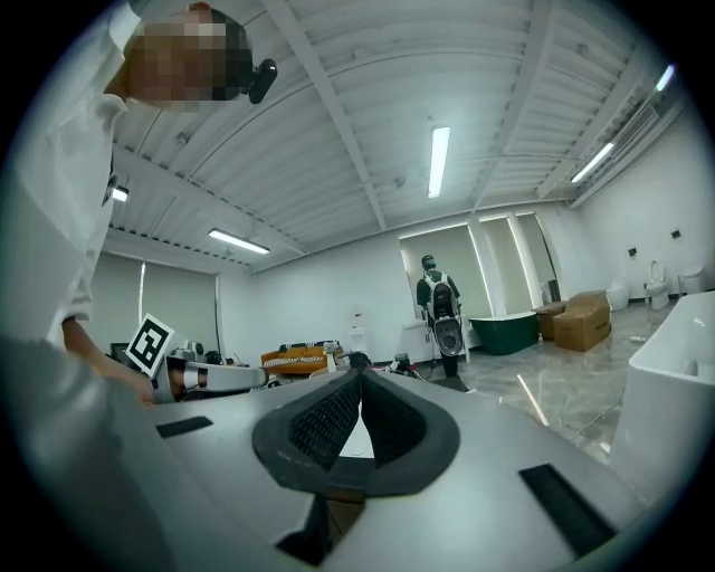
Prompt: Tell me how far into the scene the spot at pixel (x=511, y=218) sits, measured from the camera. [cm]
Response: Roughly 281.0 cm from the viewpoint.

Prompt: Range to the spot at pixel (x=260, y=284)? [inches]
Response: Roughly 165.9 in from the viewpoint.

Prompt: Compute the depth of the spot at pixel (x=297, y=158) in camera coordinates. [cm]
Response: Close to 159.2 cm.

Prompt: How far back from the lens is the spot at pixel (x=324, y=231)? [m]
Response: About 3.414 m.

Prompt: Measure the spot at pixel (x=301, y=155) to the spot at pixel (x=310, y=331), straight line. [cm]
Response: Roughly 331.8 cm in a straight line.

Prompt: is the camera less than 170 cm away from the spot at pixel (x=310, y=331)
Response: No.

